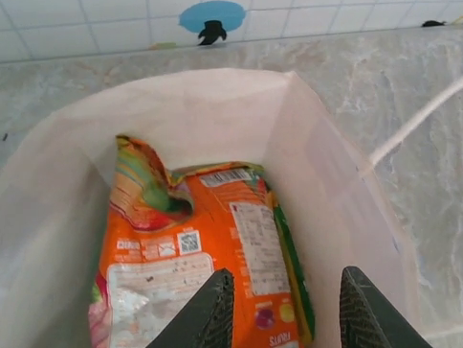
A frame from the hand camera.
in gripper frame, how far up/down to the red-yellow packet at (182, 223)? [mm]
down 59 mm
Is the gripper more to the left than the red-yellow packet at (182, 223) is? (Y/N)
N
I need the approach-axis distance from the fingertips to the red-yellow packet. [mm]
103 mm
